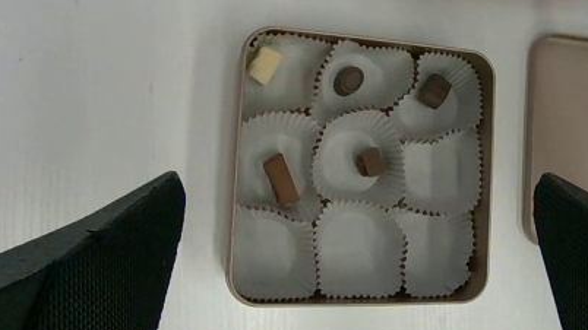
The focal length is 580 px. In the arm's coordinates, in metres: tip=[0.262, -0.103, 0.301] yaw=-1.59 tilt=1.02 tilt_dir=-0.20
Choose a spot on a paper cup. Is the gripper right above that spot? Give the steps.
Paper cup: pixel (359, 240)
Spot straight below the gripper: (254, 188)
Error right in the image ≈ 0.074 m
Error up in the image ≈ -0.038 m
Image right, in the arm's axes = (cos(yaw), sin(yaw)) = (cos(-1.59), sin(-1.59)) = (-0.019, -1.000)
Image up, in the arm's axes = (-sin(yaw), cos(yaw)) = (1.000, -0.019)
Move = error right × image right + error up × image up = 0.074 × (-0.019, -1.000) + (-0.038) × (1.000, -0.019) = (-0.039, -0.073) m
Target = tip + move = (0.262, -0.103) + (-0.039, -0.073) = (0.223, -0.176) m
Distance to move = √((-0.039)² + (-0.073)²) = 0.083 m
Lined up (within 0.02 m)? 0.083 ≥ 0.02, so no
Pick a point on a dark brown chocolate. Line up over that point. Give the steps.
Dark brown chocolate: pixel (372, 164)
Spot straight below the gripper: (254, 188)
Error right in the image ≈ 0.084 m
Error up in the image ≈ 0.018 m
Image right, in the arm's axes = (cos(yaw), sin(yaw)) = (cos(-1.59), sin(-1.59)) = (-0.019, -1.000)
Image up, in the arm's axes = (-sin(yaw), cos(yaw)) = (1.000, -0.019)
Move = error right × image right + error up × image up = 0.084 × (-0.019, -1.000) + 0.018 × (1.000, -0.019) = (0.016, -0.084) m
Target = tip + move = (0.262, -0.103) + (0.016, -0.084) = (0.278, -0.187) m
Distance to move = √(0.016² + (-0.084)²) = 0.086 m
Lined up before the move (within 0.02 m)? 0.086 ≥ 0.02, so no
